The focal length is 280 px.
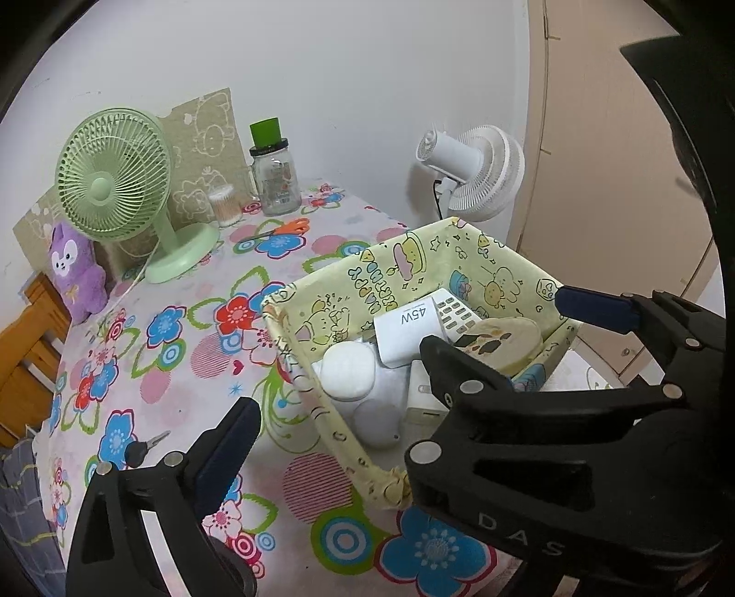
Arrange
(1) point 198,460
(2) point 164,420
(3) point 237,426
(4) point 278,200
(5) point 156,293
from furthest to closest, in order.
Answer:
(4) point 278,200, (5) point 156,293, (2) point 164,420, (3) point 237,426, (1) point 198,460

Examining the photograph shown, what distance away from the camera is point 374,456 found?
19.7 cm

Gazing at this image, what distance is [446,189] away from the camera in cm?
66.3

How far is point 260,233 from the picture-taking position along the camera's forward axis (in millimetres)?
455

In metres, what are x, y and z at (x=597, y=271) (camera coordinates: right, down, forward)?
(0.887, -0.195, 0.830)

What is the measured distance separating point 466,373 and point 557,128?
3.788 ft

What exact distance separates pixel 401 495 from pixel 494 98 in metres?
1.114

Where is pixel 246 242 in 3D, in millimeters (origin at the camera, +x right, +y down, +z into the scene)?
(-214, -136, 441)

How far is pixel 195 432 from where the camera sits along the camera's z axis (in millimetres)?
222

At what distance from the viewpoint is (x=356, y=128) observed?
1.913 ft

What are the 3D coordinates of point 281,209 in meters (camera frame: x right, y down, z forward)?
(-0.167, -0.209, 0.481)

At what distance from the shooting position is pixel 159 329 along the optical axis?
1.046 ft

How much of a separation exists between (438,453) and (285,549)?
0.189 metres

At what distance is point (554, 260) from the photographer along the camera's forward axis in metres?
1.017

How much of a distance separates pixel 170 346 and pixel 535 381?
0.386 metres

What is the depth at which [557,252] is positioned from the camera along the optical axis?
0.980m

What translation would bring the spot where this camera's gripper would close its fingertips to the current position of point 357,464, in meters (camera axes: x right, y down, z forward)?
(-0.006, 0.029, -0.016)

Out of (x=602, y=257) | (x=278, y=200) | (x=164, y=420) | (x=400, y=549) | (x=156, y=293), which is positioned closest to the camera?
(x=400, y=549)

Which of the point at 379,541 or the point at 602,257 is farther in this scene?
the point at 602,257

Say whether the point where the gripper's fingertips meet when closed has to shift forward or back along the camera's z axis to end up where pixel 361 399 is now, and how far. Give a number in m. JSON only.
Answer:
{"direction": "forward", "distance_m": 0.098}

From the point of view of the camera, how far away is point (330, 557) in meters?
0.152

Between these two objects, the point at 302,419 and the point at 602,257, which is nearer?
the point at 302,419

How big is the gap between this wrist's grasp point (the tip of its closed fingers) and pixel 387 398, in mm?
104

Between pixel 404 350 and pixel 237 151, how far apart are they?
55.1cm

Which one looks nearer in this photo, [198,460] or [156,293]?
[198,460]

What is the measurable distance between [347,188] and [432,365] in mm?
693

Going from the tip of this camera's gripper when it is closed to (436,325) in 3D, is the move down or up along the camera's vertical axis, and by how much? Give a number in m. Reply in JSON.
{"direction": "up", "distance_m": 0.031}
